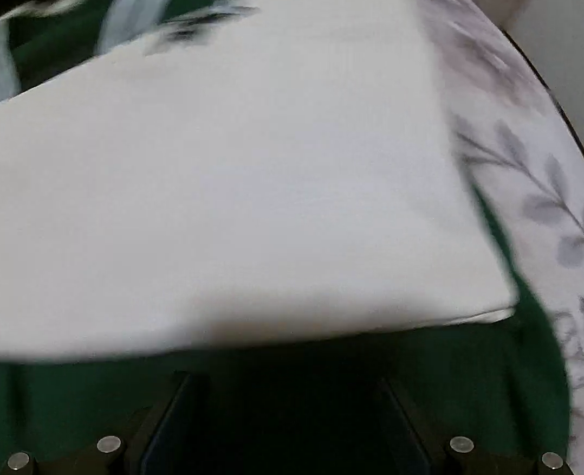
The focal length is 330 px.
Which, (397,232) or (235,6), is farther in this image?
(235,6)

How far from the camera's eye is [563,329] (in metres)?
0.18

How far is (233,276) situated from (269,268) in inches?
0.63

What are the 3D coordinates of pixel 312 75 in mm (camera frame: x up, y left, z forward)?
(103, -13, 195)

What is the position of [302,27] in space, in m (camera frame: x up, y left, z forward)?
(0.156, -0.008, 0.213)

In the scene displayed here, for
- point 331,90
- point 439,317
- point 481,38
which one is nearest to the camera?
point 439,317

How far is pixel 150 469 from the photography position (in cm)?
6.6

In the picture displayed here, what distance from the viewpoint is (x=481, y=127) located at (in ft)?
0.73

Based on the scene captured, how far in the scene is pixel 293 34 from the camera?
8.29 inches

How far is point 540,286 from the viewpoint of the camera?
7.28 inches

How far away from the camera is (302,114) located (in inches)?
7.24

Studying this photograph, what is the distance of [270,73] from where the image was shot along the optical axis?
0.20 meters

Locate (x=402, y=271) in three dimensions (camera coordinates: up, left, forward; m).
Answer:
(-0.014, -0.049, 0.144)

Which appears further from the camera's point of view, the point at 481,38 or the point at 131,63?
the point at 481,38

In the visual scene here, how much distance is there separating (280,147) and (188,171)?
50mm

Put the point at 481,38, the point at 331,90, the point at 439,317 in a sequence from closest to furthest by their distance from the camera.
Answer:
the point at 439,317, the point at 331,90, the point at 481,38

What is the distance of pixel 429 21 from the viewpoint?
0.29m

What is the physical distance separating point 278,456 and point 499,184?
22.1 centimetres

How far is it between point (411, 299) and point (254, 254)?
0.07m

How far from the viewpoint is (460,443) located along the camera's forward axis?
70 millimetres

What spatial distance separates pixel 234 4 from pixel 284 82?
11.6cm

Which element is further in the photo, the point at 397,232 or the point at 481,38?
the point at 481,38

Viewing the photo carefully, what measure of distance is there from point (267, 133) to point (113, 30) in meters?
0.21
